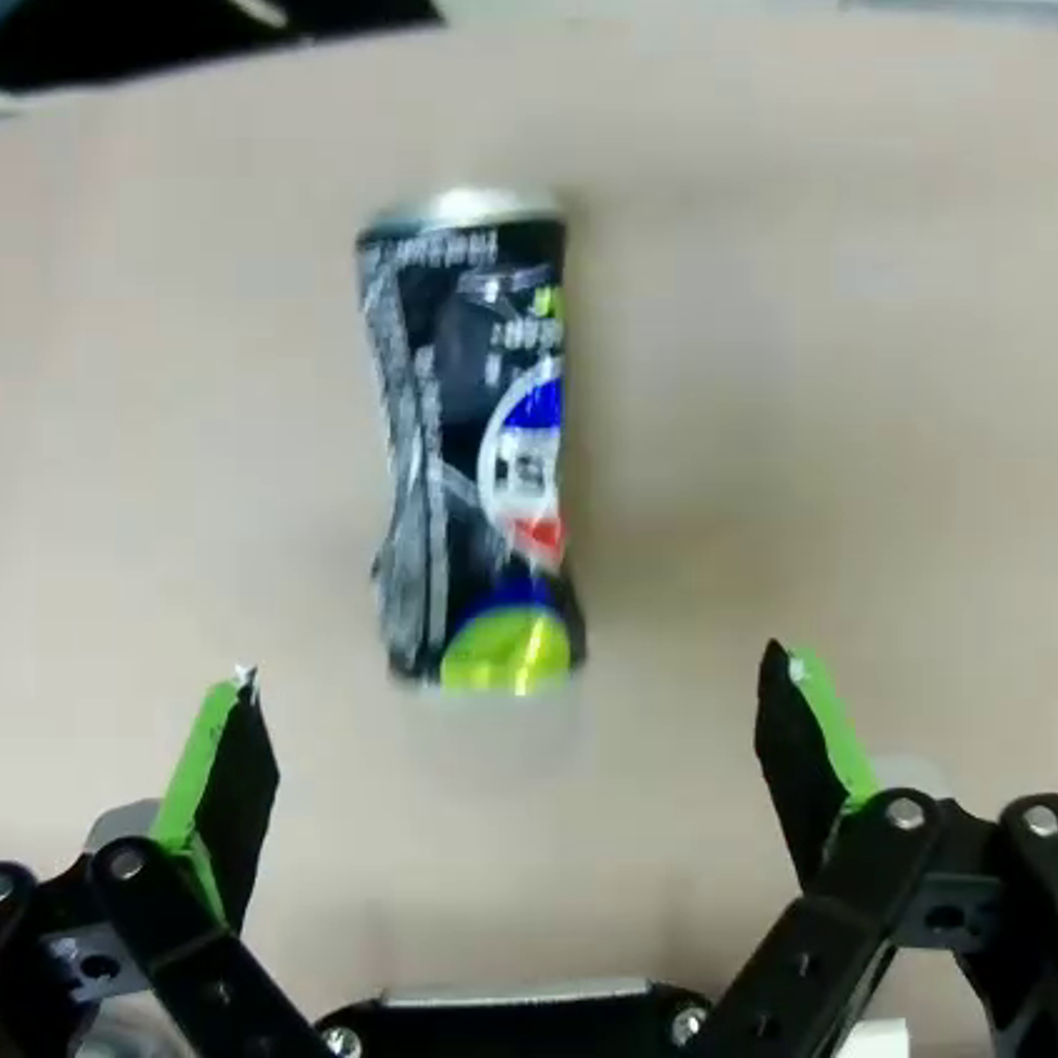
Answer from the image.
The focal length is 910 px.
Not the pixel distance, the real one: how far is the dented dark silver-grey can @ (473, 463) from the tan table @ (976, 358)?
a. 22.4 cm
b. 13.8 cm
b
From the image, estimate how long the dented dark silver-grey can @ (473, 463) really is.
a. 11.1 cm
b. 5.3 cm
a
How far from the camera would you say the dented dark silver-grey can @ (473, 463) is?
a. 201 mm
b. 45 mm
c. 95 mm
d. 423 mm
a
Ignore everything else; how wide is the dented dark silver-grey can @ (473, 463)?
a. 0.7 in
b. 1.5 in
b
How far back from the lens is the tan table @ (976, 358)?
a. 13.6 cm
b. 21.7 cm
b
